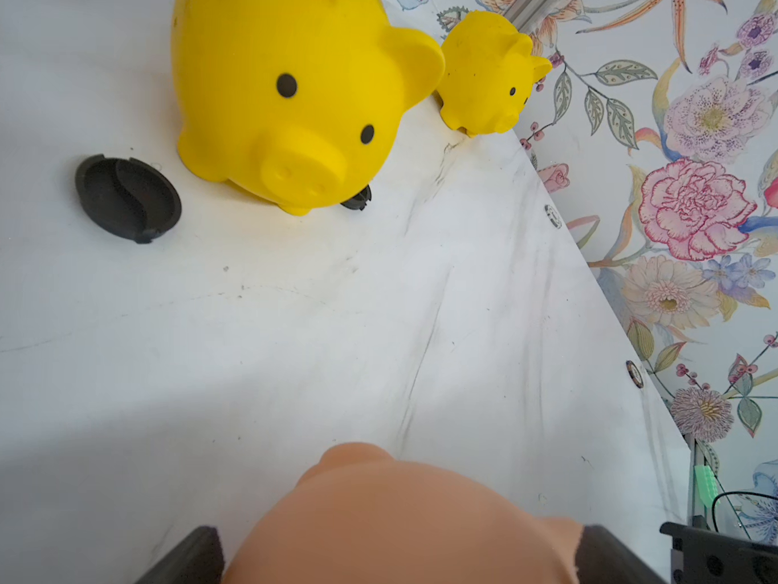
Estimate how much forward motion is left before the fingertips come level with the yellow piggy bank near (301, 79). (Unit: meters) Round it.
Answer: 0.10 m
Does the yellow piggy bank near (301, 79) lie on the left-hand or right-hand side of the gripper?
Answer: left
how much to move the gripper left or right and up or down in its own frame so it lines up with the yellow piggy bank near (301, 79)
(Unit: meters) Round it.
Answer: 0.04 m to the left, then 0.10 m up
